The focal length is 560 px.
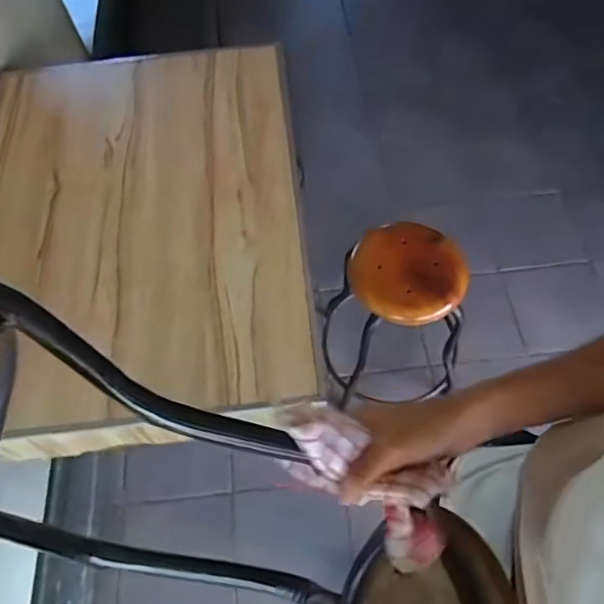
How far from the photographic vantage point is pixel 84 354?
383 millimetres

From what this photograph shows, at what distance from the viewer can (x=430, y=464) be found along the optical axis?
1.424ft

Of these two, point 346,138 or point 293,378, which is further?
point 346,138

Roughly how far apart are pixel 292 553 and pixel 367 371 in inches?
20.07

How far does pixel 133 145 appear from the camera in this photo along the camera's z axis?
1038 millimetres

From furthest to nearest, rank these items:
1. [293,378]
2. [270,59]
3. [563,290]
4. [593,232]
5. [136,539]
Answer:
[593,232] > [563,290] > [136,539] > [270,59] > [293,378]

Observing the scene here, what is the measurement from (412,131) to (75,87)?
1.21m

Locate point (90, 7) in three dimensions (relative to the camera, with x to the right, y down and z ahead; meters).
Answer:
(-0.628, -0.875, 1.652)

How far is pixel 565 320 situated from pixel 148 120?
120.2 centimetres

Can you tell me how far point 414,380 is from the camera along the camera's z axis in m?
1.49

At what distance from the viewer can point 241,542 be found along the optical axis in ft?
4.65

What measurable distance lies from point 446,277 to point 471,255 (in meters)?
0.77

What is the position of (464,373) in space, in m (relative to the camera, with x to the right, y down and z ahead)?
(0.458, 0.201, 1.565)

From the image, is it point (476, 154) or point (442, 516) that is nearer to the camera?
point (442, 516)

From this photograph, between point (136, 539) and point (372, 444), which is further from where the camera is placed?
point (136, 539)

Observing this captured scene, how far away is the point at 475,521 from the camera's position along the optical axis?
0.50 meters

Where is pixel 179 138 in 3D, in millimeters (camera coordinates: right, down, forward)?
(-232, -310, 1053)

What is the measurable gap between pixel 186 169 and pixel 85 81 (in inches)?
11.87

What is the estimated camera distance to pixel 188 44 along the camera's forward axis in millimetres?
2331

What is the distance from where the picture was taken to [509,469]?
504 millimetres

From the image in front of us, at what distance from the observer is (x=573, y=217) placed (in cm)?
188.2

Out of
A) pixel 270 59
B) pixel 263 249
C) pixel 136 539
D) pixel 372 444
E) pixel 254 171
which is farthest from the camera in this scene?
pixel 136 539

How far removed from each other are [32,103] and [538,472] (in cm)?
107.1
